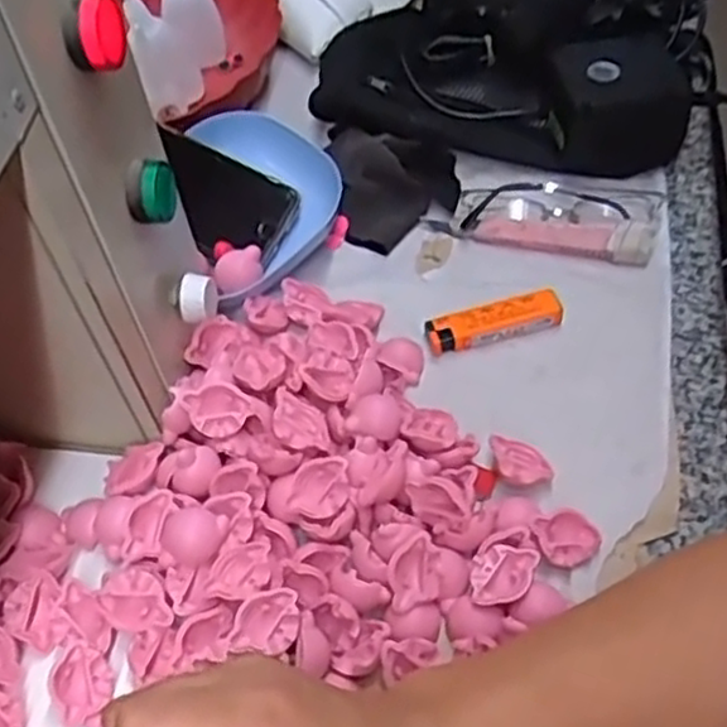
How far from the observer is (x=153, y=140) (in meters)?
0.433

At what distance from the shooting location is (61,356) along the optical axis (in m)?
0.421

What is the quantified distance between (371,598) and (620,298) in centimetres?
25.1

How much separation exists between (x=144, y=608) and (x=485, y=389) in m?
0.224

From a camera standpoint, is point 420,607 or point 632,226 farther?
point 632,226

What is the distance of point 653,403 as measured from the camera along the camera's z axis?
48.9 cm

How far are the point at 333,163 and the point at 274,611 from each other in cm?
31.0

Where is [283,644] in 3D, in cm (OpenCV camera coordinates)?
(-3.7, 12.9, 38.3)

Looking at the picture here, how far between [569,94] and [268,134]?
0.200m

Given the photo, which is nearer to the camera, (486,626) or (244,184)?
(486,626)

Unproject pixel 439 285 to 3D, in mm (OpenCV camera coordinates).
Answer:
(49, -47, 560)

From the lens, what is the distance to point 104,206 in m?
0.389

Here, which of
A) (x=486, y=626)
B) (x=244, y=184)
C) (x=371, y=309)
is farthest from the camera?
(x=244, y=184)

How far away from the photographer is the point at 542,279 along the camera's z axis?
21.77 inches

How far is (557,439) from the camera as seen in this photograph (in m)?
0.474

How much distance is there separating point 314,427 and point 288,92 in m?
0.365

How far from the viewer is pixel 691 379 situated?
1.631 feet

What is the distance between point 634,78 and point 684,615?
0.371 m

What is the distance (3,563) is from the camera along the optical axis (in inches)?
16.52

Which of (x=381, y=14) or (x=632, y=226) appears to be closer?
(x=632, y=226)

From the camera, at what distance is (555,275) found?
55.3 centimetres

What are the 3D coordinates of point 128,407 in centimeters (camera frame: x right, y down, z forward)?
(-12.2, 2.4, 44.8)

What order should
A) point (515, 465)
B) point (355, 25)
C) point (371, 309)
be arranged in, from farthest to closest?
1. point (355, 25)
2. point (371, 309)
3. point (515, 465)
